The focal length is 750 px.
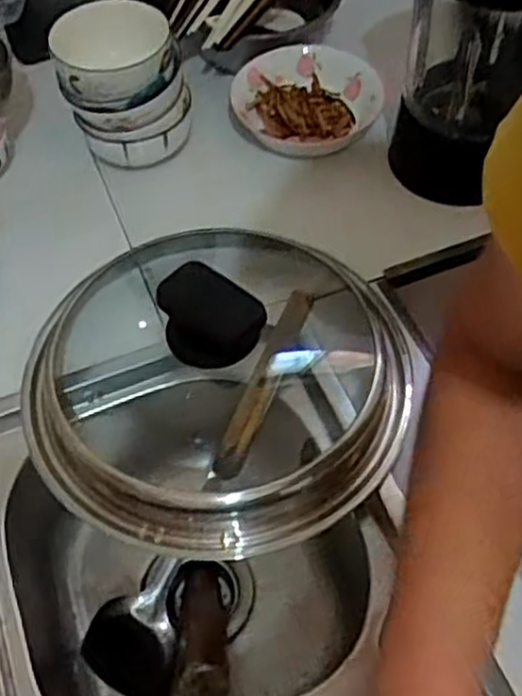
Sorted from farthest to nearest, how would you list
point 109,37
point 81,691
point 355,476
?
point 109,37 → point 81,691 → point 355,476

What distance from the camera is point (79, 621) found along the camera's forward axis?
2.385 feet

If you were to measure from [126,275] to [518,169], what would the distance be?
1.574ft

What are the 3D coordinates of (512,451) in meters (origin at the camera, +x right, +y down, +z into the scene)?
(0.141, 0.058, 0.426)

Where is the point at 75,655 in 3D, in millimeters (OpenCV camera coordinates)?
(-174, 289, 706)

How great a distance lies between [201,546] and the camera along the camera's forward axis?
1.946ft

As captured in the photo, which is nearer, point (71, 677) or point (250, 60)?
point (71, 677)

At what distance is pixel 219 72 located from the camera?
951 mm

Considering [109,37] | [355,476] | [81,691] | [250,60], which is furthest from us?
[250,60]

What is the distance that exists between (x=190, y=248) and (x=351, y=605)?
0.366 meters

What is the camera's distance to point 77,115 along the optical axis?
0.762 meters

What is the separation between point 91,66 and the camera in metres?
0.691

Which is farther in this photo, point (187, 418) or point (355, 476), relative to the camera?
point (187, 418)

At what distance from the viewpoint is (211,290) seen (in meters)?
0.615

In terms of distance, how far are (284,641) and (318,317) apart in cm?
31.3

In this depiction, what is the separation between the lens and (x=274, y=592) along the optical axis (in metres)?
0.749

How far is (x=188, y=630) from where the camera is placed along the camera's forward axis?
660 millimetres

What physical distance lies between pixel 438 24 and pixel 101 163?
0.378 metres

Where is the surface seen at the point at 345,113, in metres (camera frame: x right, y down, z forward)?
(0.098, -0.271, 0.862)

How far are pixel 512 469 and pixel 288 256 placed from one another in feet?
1.386

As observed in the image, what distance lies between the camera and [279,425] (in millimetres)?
777

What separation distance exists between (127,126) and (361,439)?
0.395m

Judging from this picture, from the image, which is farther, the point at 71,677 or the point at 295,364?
the point at 295,364
